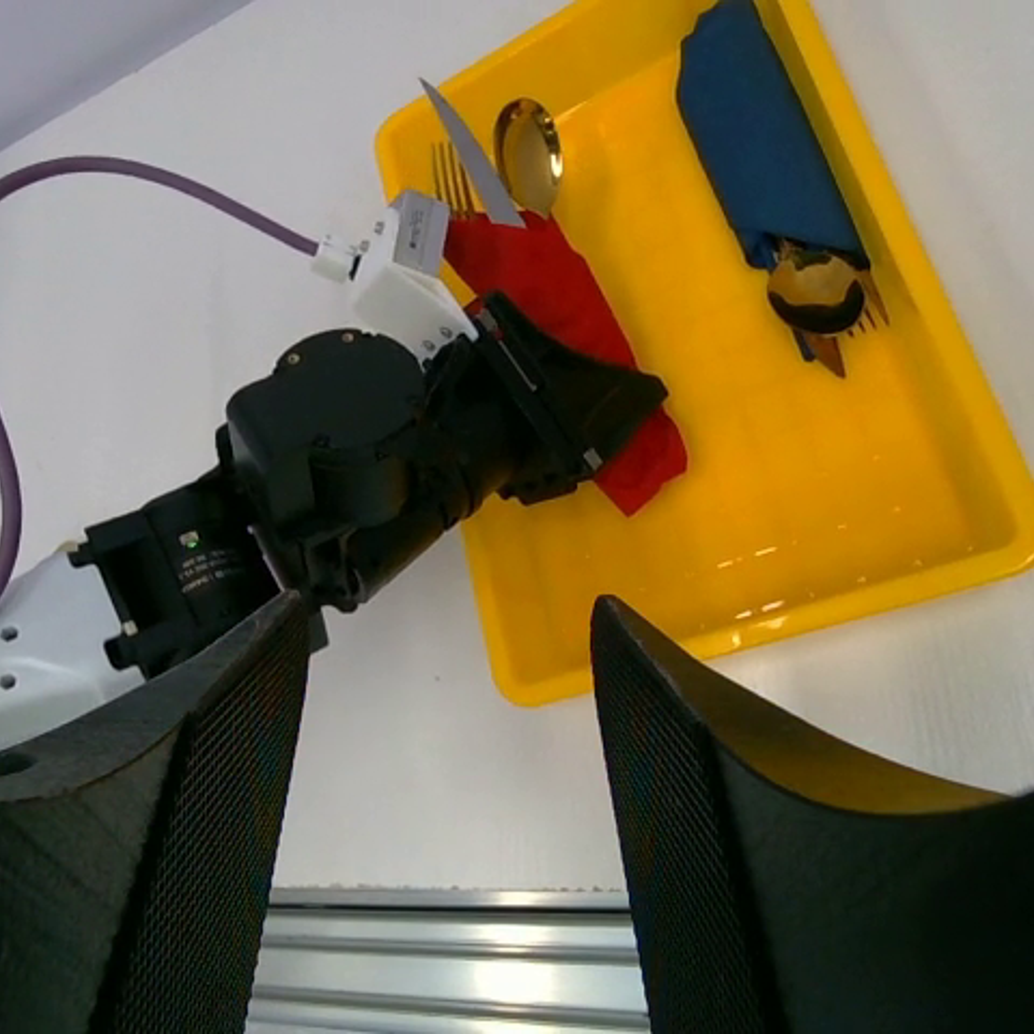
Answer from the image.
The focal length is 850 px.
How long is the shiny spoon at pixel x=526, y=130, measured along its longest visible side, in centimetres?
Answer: Approx. 5.7 cm
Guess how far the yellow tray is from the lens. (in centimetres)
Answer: Approx. 41.4 cm
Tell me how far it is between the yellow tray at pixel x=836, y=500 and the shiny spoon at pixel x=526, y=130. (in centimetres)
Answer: Approx. 24.6 cm
